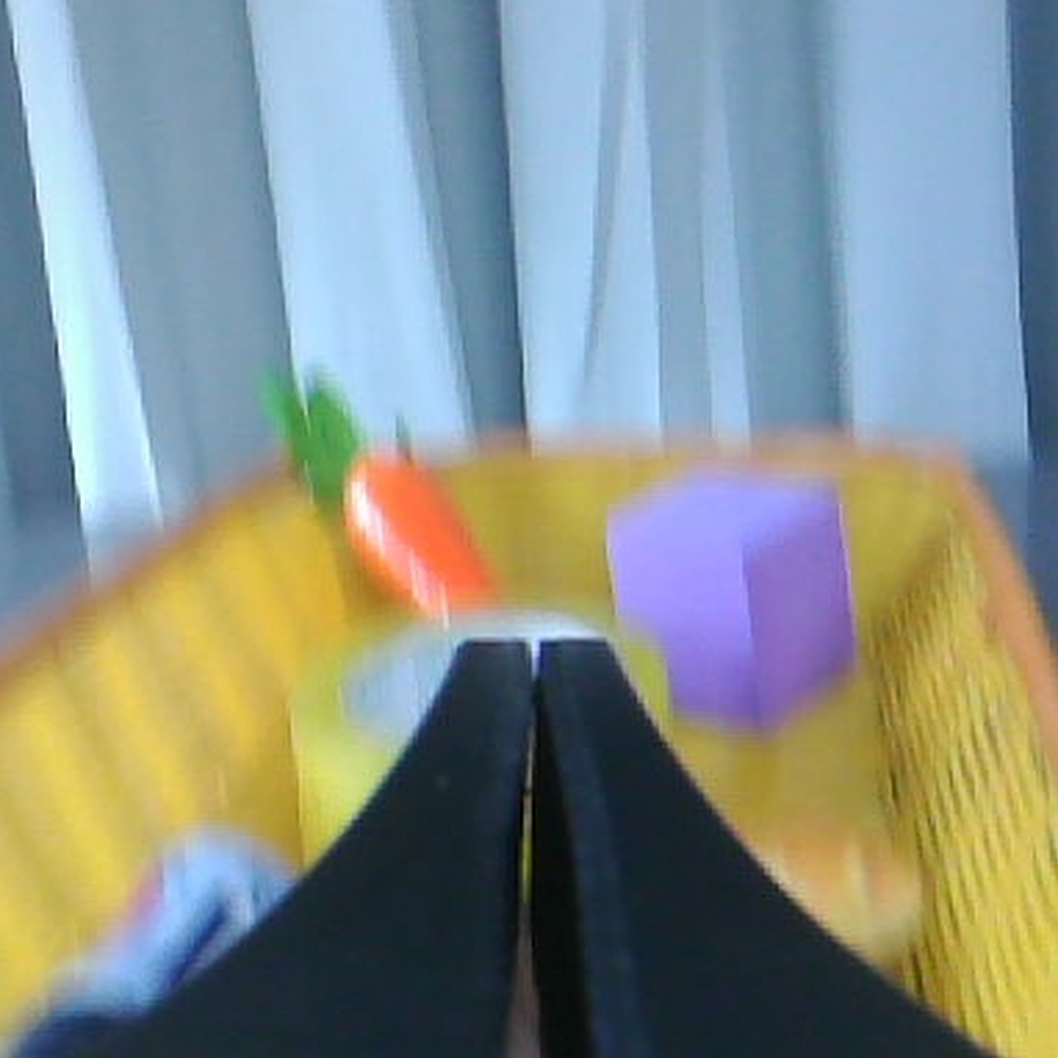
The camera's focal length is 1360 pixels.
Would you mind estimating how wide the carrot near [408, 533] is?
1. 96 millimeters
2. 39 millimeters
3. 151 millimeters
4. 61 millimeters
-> 2. 39 millimeters
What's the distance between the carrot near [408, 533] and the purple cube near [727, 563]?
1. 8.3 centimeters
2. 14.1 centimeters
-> 2. 14.1 centimeters
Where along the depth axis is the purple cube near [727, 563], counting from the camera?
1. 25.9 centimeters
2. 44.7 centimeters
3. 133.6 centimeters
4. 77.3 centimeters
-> 2. 44.7 centimeters
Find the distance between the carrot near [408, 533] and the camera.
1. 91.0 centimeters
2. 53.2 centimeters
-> 2. 53.2 centimeters
